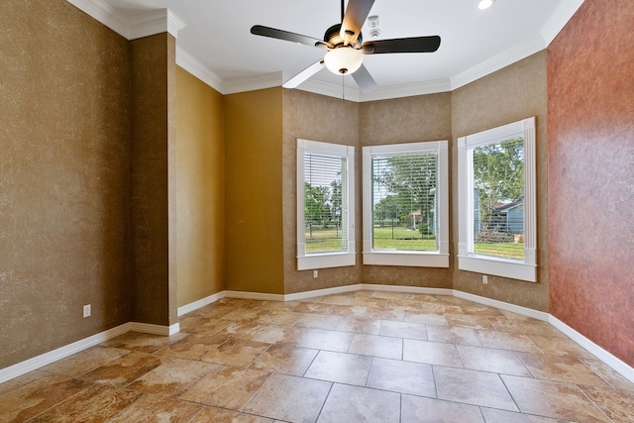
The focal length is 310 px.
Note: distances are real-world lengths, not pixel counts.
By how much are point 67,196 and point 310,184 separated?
120 inches

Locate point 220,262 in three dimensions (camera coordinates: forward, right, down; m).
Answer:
(4.84, -1.52, 0.79)

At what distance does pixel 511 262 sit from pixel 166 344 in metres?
4.23

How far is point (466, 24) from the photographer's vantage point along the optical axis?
348cm

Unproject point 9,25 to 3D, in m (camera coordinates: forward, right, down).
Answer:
(2.45, -2.44, -1.48)

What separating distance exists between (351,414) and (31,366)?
105 inches

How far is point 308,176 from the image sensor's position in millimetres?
4910

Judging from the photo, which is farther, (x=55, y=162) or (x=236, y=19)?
(x=236, y=19)

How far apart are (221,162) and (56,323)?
289 centimetres

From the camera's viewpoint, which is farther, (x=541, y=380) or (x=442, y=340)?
(x=442, y=340)

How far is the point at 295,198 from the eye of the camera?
478cm

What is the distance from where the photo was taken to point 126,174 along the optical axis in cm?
343

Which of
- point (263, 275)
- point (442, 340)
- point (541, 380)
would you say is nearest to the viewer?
point (541, 380)

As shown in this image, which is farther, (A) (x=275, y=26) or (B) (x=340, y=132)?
(B) (x=340, y=132)

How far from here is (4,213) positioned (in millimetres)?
2406

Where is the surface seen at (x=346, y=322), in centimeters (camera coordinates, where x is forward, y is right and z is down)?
(375, 36, 135)

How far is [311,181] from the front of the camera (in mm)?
4938

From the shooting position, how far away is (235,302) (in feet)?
15.1

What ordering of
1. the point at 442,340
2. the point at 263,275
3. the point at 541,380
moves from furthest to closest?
1. the point at 263,275
2. the point at 442,340
3. the point at 541,380

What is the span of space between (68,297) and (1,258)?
0.66 meters

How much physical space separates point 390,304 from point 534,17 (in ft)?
12.7

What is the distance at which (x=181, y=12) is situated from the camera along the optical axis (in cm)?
326

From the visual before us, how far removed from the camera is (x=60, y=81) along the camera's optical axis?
2812 mm
